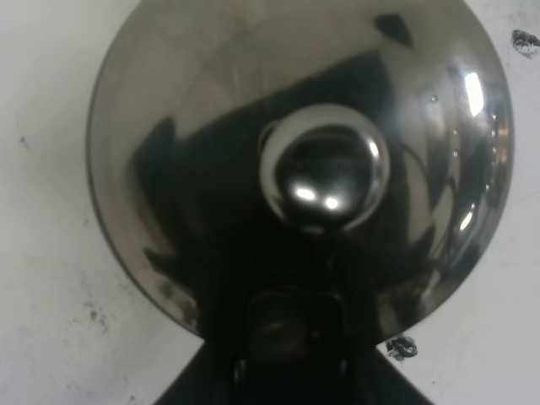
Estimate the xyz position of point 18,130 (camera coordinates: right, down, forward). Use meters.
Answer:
(-0.096, -0.027, 0.200)

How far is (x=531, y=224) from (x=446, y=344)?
0.055m

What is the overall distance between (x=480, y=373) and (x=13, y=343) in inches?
6.77

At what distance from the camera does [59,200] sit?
0.639 ft

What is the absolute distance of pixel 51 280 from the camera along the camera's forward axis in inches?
7.58

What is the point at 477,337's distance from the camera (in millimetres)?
191

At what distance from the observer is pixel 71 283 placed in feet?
0.630

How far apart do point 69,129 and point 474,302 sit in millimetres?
166

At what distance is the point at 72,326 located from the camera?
191mm

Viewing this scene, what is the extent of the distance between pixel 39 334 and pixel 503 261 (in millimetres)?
174

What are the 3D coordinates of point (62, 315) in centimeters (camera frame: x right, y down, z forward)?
(-7.7, 4.2, 19.1)

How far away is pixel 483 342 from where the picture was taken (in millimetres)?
191

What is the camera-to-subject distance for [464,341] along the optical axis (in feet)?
0.626

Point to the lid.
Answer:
(211, 126)

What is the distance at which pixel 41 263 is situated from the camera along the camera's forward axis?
19.3 centimetres
